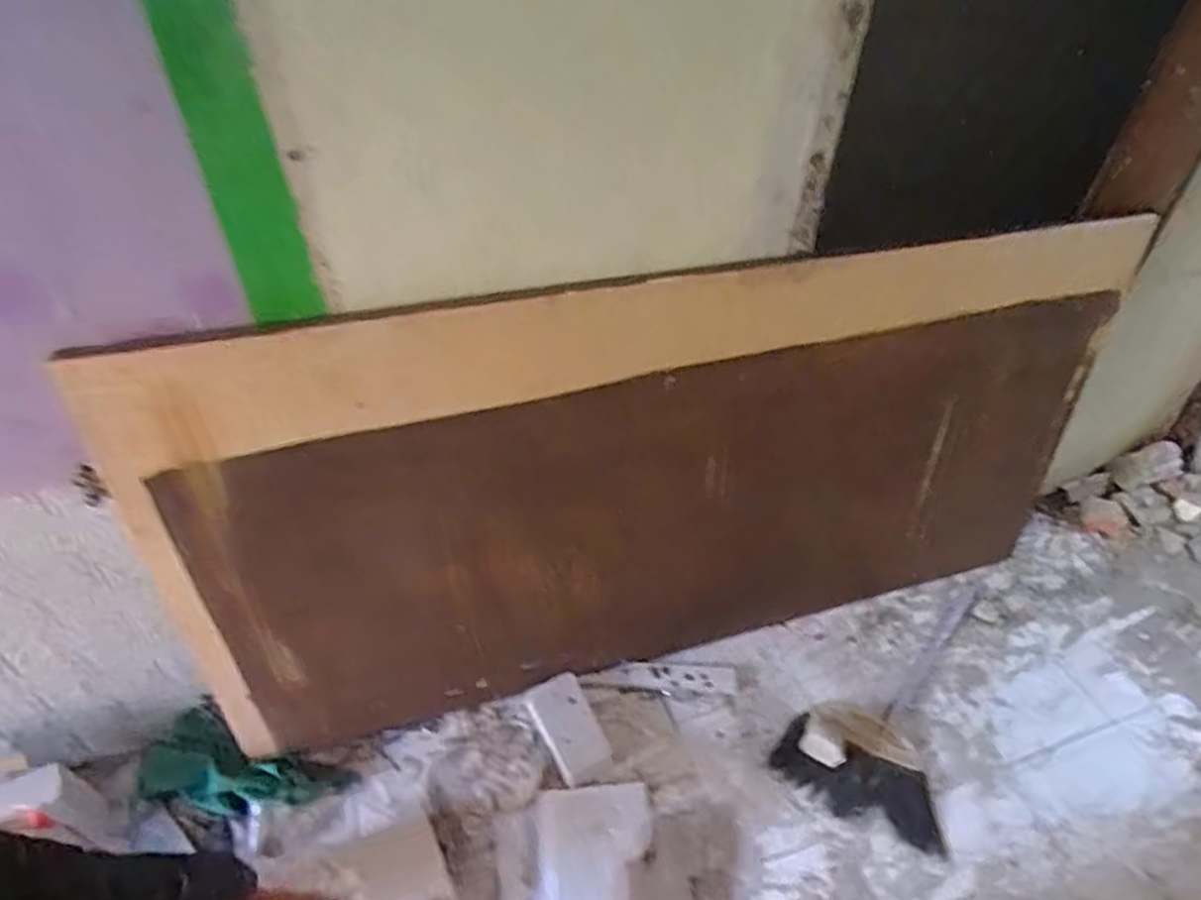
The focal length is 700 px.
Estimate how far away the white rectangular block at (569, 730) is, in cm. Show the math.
Edges: (545, 682), (594, 780)
True size: about 22.7 cm
Apparent size = sqrt((594 - 545)^2 + (780 - 682)^2) = 110 px
Depth = focal length * true size / apparent size = 700 * 22.7 / 110 = 144.5 cm
